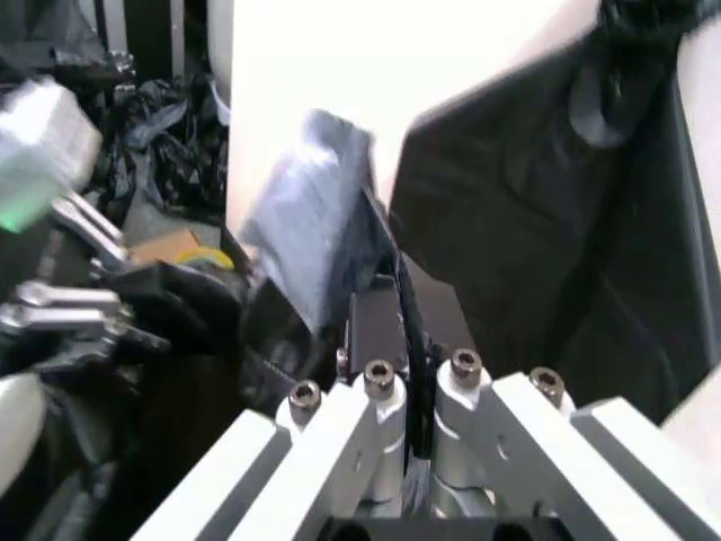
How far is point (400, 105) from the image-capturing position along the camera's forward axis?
0.445 metres

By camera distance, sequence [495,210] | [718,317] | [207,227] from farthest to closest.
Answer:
[207,227] → [495,210] → [718,317]

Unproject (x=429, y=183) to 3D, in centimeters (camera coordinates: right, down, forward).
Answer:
(7.4, -6.8, 36.8)

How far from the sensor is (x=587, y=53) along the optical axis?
279mm

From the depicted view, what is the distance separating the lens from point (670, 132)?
0.250 metres

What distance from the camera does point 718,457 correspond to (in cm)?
29.5

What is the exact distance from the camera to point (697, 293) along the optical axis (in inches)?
9.56

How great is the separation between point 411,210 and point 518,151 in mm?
112

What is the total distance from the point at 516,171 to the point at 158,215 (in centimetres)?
83.1

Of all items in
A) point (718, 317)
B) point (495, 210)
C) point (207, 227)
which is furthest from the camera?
point (207, 227)

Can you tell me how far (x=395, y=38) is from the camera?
43.0cm

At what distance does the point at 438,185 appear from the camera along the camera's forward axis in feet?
1.196

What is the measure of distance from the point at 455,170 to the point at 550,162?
0.082m

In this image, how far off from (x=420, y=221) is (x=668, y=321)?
0.697 feet

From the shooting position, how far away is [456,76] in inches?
15.21

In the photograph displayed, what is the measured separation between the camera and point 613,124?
280mm

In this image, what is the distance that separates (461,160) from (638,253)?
5.97 inches

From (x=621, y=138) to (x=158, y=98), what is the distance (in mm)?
1089

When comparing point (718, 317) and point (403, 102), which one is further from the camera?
point (403, 102)

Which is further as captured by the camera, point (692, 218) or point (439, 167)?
point (439, 167)

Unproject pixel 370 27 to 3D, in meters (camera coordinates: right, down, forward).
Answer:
(0.017, -0.229, 0.453)

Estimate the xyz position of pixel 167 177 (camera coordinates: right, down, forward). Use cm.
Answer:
(-48.1, -18.3, 92.3)

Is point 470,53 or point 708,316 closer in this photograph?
point 708,316
